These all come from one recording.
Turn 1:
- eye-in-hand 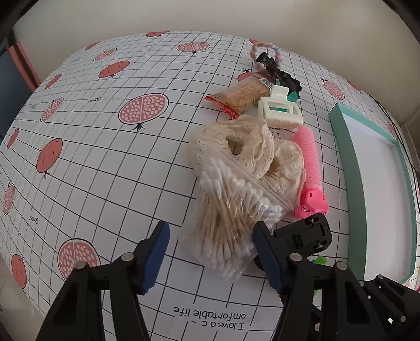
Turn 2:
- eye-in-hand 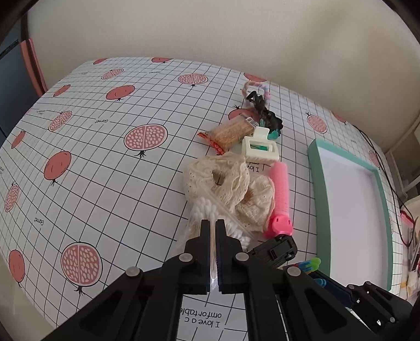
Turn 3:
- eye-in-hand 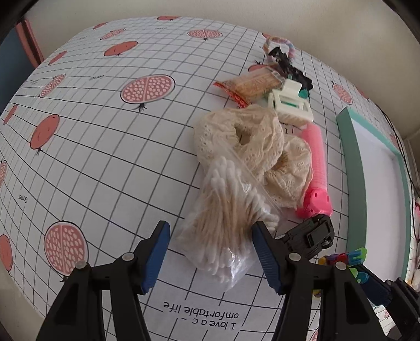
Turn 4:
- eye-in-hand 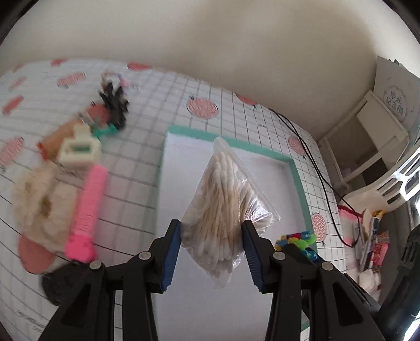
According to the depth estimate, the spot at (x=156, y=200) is 19 centimetres from the camera.
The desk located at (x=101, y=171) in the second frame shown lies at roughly 21 centimetres from the camera.
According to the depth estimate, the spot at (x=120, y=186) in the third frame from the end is 20 centimetres from the camera.
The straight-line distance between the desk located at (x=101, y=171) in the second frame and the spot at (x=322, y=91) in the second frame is 60 centimetres.
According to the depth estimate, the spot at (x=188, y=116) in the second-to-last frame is 17 centimetres from the camera.
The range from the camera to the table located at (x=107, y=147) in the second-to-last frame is 15 centimetres.
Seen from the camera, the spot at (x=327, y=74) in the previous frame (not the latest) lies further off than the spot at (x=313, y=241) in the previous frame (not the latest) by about 16 centimetres.
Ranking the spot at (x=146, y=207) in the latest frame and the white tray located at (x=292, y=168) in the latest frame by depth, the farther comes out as the white tray located at (x=292, y=168) in the latest frame.
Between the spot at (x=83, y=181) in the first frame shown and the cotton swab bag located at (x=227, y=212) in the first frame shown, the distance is 17 centimetres.
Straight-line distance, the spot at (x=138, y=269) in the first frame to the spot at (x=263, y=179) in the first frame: 12 centimetres.
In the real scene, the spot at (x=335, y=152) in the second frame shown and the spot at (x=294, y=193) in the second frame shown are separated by 15 centimetres, point to point.
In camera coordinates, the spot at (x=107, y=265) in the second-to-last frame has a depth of 6 centimetres.
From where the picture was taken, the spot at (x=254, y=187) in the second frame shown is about 19 centimetres away.
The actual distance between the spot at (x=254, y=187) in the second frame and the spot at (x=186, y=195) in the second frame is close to 8 centimetres.
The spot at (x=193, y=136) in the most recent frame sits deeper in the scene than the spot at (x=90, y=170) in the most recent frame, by 9 centimetres.
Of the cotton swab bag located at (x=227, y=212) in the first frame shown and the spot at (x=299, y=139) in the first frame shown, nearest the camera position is the cotton swab bag located at (x=227, y=212) in the first frame shown.
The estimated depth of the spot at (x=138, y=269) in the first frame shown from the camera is 7 centimetres.
